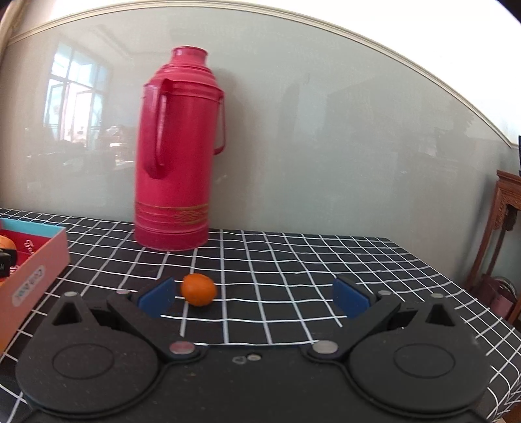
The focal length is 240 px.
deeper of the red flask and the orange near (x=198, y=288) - The red flask
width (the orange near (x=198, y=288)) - 4 centimetres
